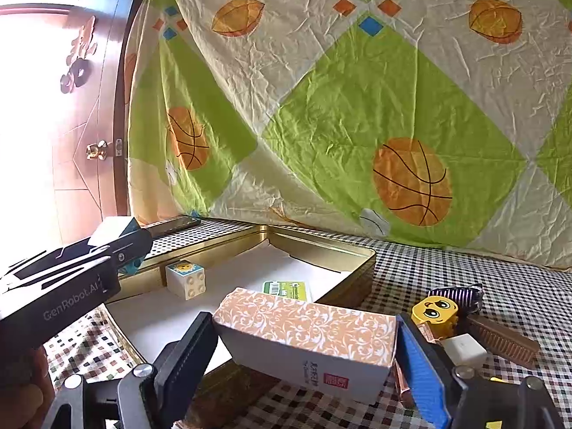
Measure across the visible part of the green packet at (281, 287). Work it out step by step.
Actual size ~ 4.6 cm
Edges: (263, 284), (306, 292)
Apparent size = sqrt((306 - 263)**2 + (292 - 284)**2) = 44 px
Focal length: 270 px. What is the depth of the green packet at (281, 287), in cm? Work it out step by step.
Depth = focal length * actual size / apparent size = 270 * 4.6 / 44 = 28.2 cm
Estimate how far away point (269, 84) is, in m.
0.473
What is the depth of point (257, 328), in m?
0.104
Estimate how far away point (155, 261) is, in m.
0.283
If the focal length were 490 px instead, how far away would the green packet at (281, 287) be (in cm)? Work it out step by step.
Depth = focal length * actual size / apparent size = 490 * 4.6 / 44 = 51.2 cm
